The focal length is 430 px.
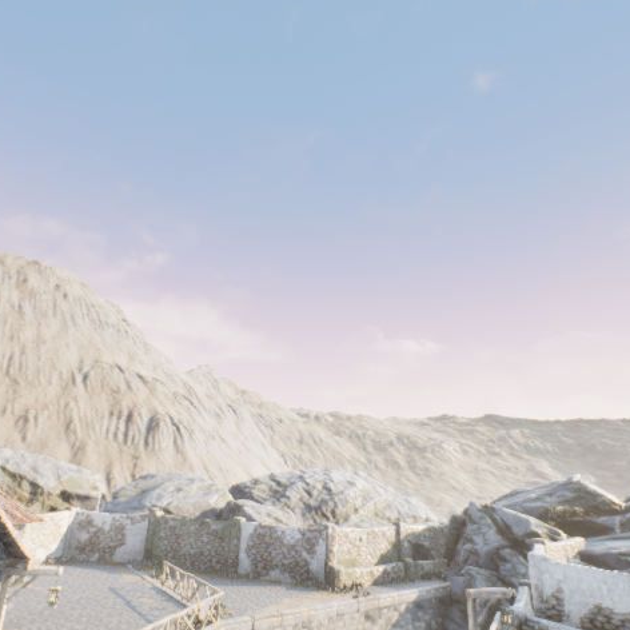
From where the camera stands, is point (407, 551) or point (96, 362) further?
point (96, 362)

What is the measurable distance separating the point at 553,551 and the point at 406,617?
863 cm

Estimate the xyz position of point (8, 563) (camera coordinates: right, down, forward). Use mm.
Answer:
(-9107, 7444, 12093)

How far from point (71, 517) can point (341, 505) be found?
63.6 ft

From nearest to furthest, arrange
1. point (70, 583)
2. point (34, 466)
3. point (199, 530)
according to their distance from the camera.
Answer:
point (70, 583) → point (199, 530) → point (34, 466)

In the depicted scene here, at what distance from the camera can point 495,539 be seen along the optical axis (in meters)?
25.6

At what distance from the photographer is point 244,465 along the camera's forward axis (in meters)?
69.2

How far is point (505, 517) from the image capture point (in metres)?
27.2

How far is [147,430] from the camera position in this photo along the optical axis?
58.7m

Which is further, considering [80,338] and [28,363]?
[80,338]

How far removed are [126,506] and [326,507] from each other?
15.1 m

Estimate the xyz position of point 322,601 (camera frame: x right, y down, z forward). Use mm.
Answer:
(330, 14403, 20747)

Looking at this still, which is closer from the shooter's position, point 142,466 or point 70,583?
point 70,583

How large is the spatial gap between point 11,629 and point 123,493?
19208mm

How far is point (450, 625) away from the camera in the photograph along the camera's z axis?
23.1 metres

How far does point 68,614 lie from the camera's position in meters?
17.0

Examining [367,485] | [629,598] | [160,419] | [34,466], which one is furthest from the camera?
[160,419]

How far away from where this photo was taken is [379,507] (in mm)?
35781

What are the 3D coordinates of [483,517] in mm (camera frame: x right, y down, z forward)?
(11012, 13408, 27794)

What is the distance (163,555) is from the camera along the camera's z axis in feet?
88.4

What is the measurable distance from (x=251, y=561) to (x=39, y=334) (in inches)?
2452

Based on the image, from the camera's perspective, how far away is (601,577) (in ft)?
52.2

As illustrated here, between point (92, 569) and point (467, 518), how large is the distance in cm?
2408
